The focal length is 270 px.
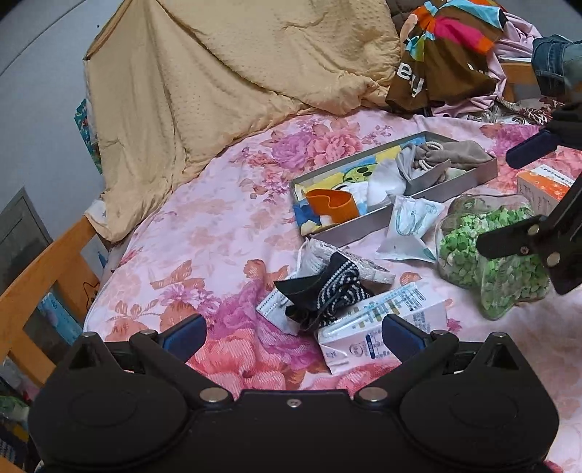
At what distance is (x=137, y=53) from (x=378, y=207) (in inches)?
44.23

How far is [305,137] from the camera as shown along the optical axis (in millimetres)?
676

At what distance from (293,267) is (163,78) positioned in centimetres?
84.8

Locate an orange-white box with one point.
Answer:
(546, 186)

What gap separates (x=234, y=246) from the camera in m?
0.391

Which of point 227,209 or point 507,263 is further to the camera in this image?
point 227,209

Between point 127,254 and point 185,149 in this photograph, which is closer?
point 127,254

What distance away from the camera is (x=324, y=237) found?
1.243 feet

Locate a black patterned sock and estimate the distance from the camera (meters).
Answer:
[324, 291], 0.225 meters

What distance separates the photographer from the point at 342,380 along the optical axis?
0.637 ft

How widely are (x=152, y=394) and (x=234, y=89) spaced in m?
0.915

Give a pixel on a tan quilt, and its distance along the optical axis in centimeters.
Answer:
[233, 80], 77.2 centimeters

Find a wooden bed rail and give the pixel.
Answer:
[44,277]

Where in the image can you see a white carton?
(382, 328)

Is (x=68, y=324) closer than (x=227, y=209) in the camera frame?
No

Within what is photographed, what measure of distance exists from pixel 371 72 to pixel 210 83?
0.524 meters

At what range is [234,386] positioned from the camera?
17.7cm

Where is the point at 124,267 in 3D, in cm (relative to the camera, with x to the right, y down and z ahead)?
(-22.9, 2.3, 31.7)

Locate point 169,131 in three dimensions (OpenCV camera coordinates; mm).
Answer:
(-407, -390, 760)

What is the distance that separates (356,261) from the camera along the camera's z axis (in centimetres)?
25.4

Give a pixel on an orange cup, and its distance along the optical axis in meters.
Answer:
(333, 206), 0.403 meters

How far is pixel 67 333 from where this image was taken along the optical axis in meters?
1.106

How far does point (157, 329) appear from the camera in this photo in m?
0.218
